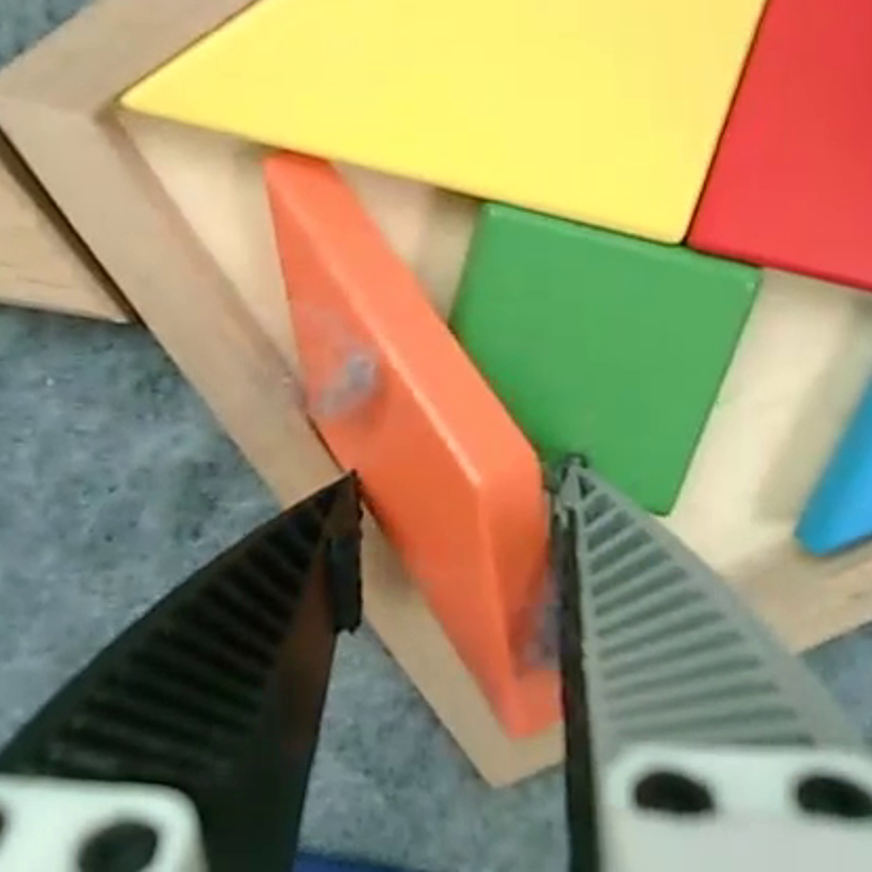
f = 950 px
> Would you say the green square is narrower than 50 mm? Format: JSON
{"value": true}
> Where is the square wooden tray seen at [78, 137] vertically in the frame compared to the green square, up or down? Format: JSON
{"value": "up"}
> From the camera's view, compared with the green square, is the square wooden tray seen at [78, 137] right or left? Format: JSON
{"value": "left"}
